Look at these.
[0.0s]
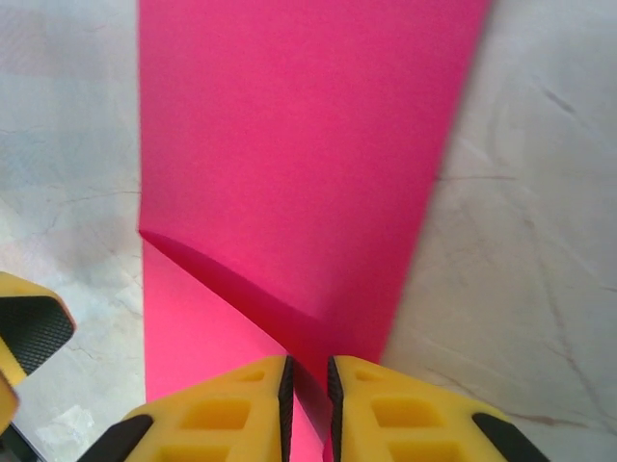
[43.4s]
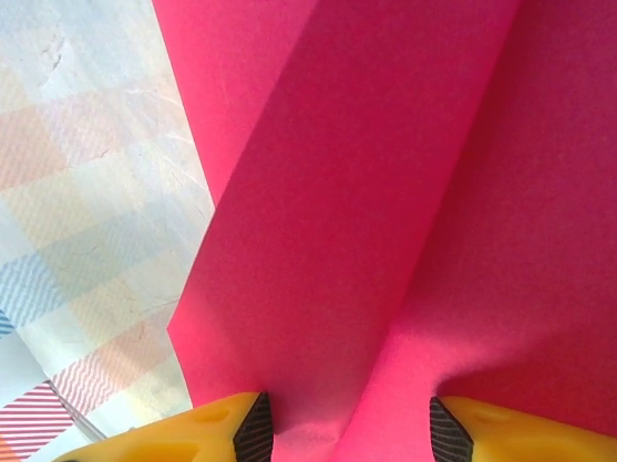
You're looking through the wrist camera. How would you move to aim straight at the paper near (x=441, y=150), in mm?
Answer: right: 12, up: 58
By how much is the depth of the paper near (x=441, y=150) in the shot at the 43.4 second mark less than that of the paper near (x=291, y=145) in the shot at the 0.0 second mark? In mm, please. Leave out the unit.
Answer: 30
